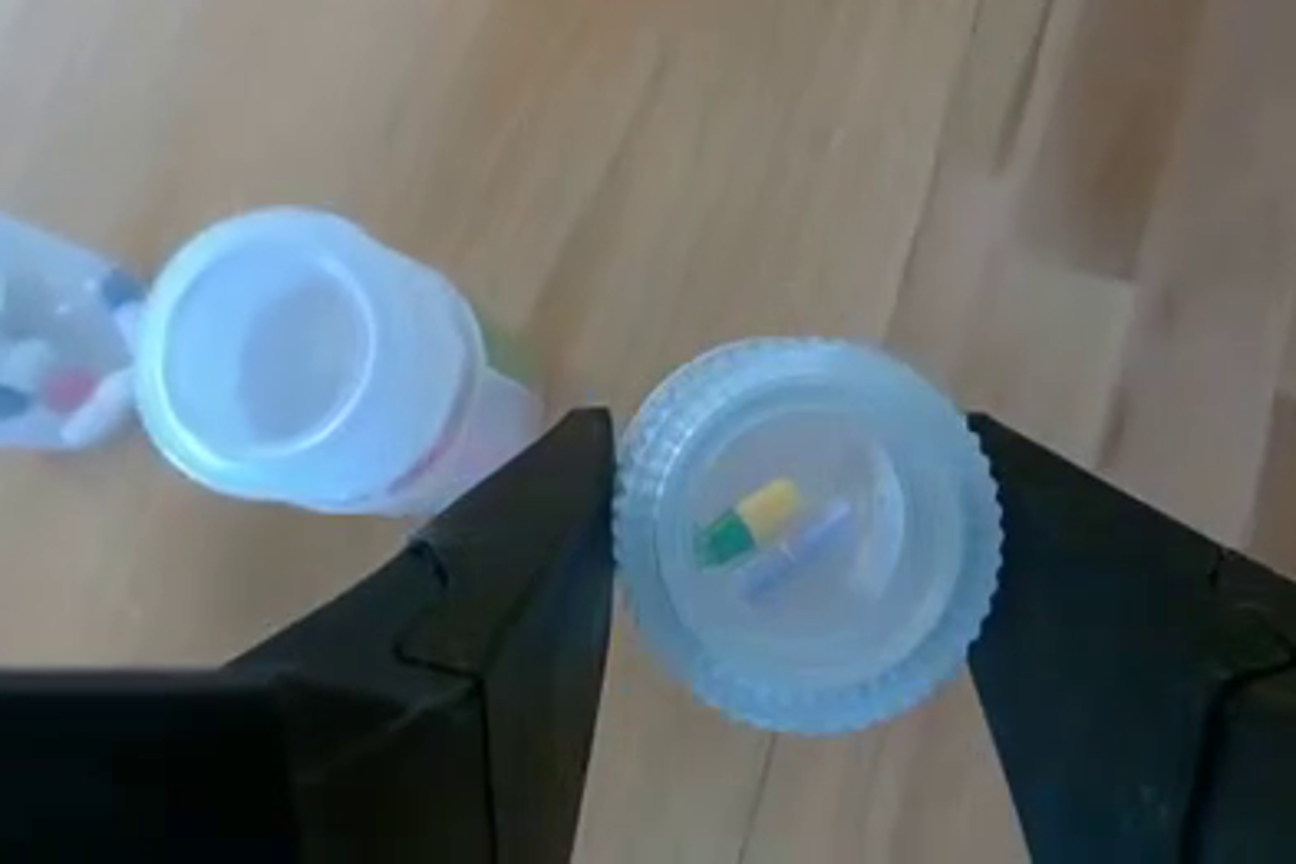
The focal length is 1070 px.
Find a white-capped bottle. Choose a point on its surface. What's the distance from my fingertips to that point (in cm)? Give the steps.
Where the fingertips would meet: pixel (799, 467), depth ≈ 11.0 cm
White-capped bottle: pixel (301, 351), depth ≈ 11.6 cm
Ahead = object depth − fingertip depth = 11.6 − 11.0 = 0.6 cm
Right of the fingertips ≈ -5.3 cm
Down from the fingertips ≈ -1.1 cm
Straight-line distance = √(ahead² + right² + down²) = √(0.6² + (-5.3)² + (-1.1)²) = 5.4 cm
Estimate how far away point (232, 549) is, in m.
0.171
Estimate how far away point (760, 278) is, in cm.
17.4
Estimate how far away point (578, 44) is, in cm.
18.6
